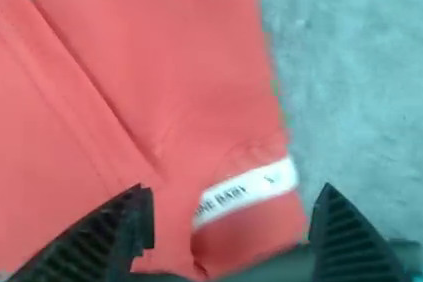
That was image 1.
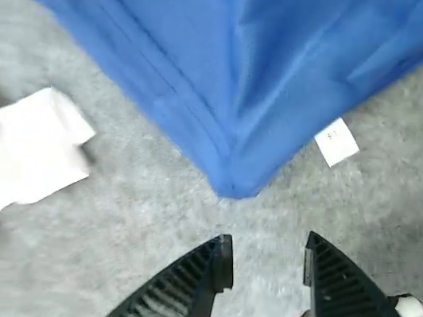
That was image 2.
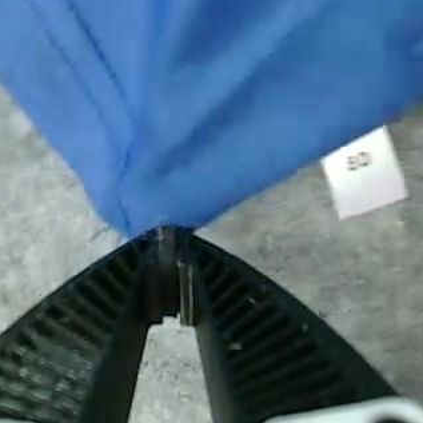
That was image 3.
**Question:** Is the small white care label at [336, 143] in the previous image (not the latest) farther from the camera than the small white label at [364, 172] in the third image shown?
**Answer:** Yep.

